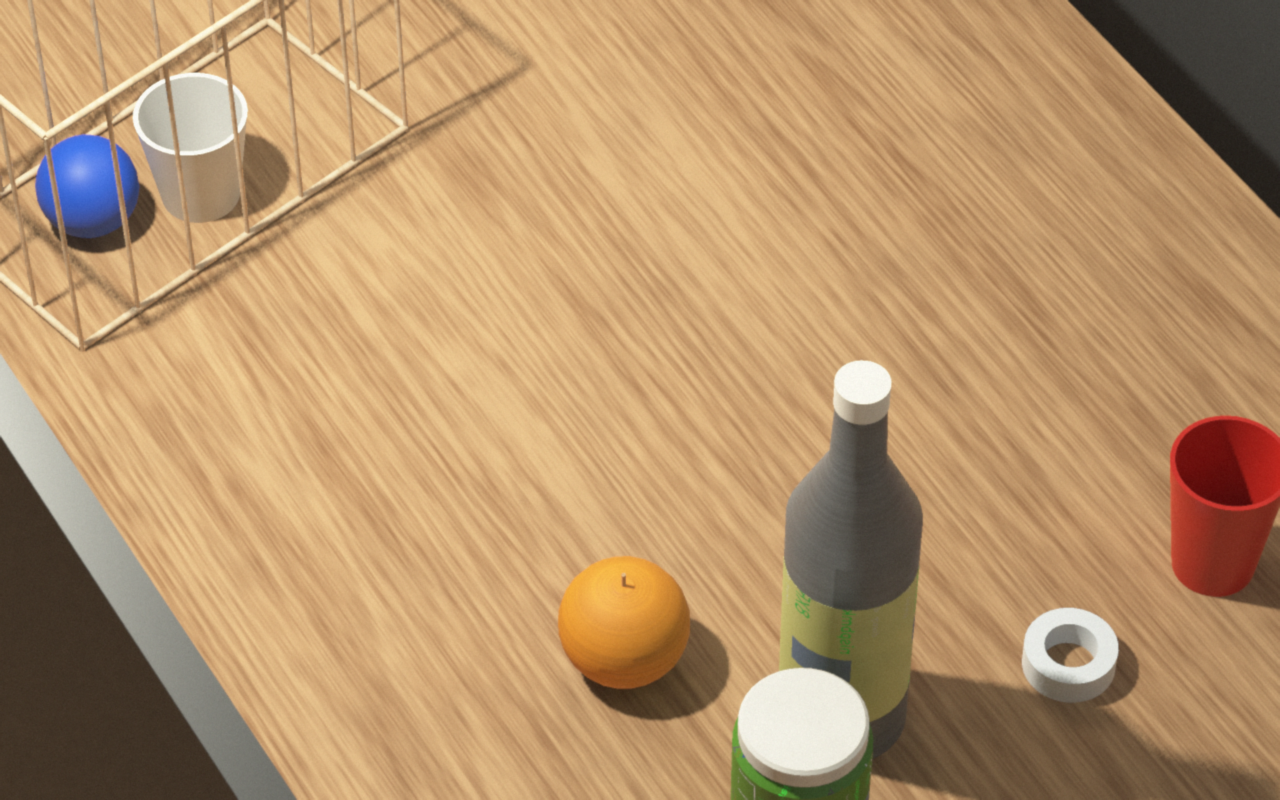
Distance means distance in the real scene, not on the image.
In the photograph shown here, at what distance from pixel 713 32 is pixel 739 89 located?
5.7cm

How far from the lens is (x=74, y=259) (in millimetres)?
2519

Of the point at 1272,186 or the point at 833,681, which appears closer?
the point at 833,681

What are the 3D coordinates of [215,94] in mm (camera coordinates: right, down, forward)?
(-276, -198, 2525)

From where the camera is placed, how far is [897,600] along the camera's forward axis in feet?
7.075

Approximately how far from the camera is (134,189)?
98.63 inches

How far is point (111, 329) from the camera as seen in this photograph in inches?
97.44

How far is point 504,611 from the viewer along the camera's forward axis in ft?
7.664

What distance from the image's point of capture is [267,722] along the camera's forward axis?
2.284 metres

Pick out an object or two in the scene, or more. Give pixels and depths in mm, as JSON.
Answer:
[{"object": "cup", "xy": [196, 144], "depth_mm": 2555}]

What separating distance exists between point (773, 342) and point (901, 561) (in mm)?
369

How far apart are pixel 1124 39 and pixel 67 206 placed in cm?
90.6

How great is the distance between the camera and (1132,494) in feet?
7.848

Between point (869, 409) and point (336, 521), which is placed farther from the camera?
point (336, 521)

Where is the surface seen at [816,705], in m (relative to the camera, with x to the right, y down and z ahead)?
(0.096, 0.166, 2.117)

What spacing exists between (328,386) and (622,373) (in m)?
0.185

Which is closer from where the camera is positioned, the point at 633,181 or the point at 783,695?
the point at 783,695

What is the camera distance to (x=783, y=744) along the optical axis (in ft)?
6.892
